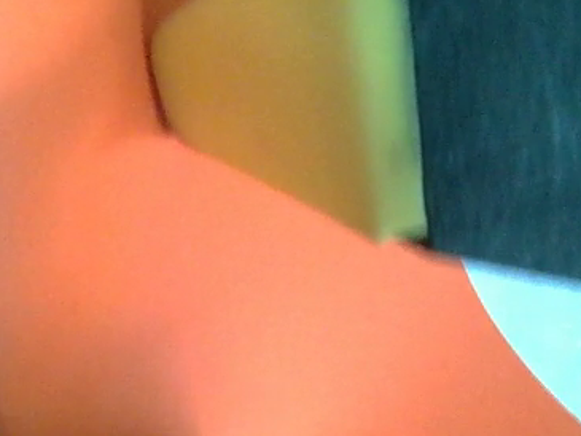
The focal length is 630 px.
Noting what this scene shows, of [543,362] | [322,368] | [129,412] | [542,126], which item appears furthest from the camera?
[543,362]

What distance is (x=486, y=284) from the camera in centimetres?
14.6

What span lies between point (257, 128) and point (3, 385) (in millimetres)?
41

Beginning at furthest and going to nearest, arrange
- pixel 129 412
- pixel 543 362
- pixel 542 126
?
pixel 543 362
pixel 129 412
pixel 542 126

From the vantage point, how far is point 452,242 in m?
0.064

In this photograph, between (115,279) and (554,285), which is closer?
(115,279)

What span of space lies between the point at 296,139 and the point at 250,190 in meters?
0.026

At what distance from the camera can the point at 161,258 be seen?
81 millimetres

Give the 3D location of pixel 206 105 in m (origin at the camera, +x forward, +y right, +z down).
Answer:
(0.076, -0.010, -0.013)

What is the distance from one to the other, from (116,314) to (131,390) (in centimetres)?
1.1

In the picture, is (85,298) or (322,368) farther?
(322,368)

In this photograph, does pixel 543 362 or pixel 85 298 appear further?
pixel 543 362

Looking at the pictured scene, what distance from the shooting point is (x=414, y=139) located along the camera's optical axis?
0.197 feet

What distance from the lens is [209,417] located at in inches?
3.44

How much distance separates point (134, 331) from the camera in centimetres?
7.8

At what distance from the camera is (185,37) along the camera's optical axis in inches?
2.91

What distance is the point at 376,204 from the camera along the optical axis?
6.3 cm

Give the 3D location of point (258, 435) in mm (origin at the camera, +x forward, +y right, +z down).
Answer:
(94, -5, 34)

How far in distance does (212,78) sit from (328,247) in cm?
4.1

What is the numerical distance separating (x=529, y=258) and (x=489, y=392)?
93 mm

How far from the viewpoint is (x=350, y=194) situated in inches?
2.55

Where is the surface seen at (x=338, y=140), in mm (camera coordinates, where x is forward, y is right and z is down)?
(63, 4, -7)
